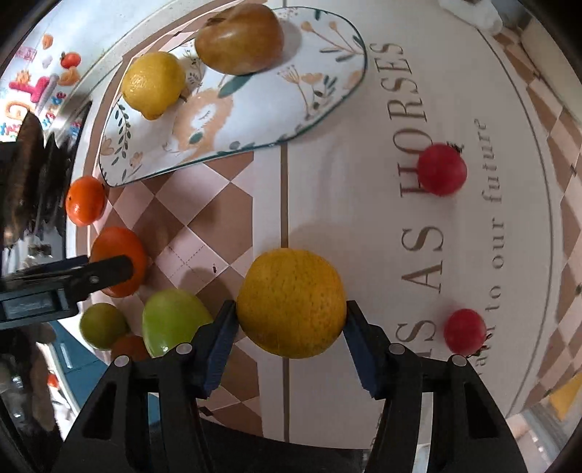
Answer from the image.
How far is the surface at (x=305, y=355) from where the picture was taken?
Approximately 9.4 cm.
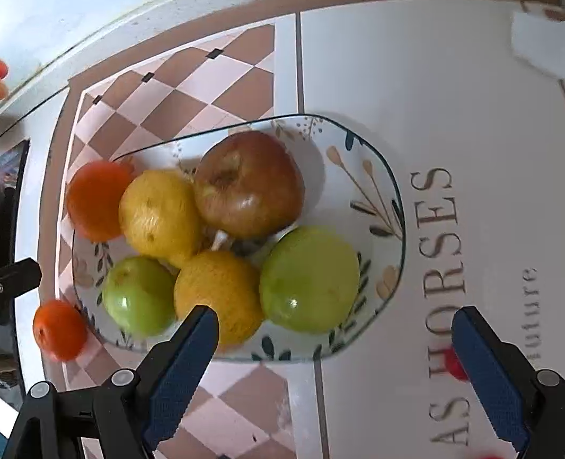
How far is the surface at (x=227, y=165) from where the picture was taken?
Approximately 17.8 cm.
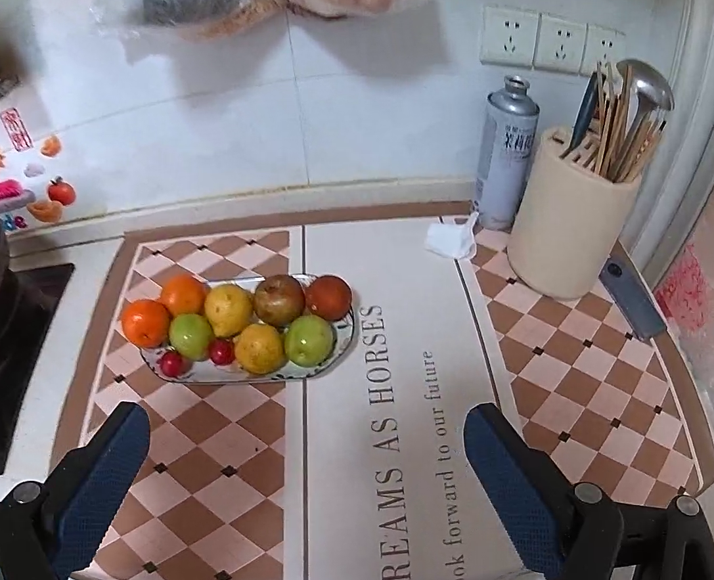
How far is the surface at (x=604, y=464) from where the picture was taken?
Approximately 38.5 cm.
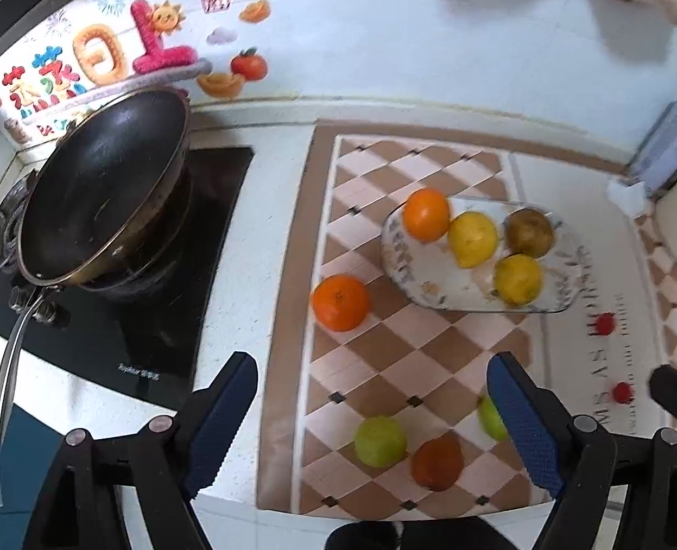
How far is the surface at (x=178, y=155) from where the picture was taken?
Approximately 31.3 cm.
